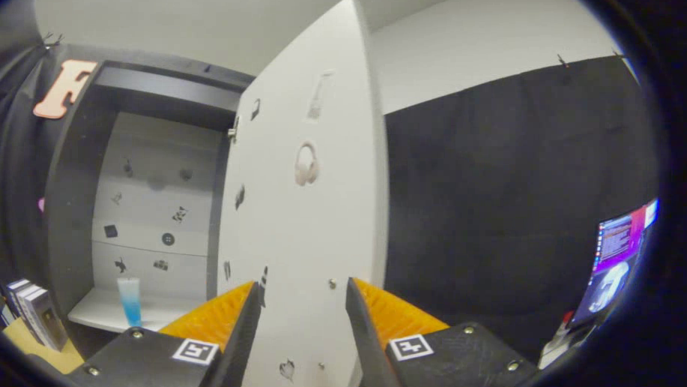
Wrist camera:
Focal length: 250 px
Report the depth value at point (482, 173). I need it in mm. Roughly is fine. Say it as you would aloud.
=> eight hundred twenty-three millimetres
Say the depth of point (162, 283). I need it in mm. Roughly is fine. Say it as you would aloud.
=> five hundred fifty-seven millimetres
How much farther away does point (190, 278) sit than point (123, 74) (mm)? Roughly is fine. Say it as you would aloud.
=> two hundred forty-eight millimetres
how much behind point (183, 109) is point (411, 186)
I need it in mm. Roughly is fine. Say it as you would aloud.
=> five hundred fifteen millimetres
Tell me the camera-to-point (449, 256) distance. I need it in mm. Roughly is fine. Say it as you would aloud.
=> eight hundred seventy-eight millimetres
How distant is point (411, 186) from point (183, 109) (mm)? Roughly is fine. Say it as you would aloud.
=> nine hundred forty-two millimetres
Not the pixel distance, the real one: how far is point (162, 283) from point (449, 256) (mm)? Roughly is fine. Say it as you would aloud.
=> one thousand sixteen millimetres
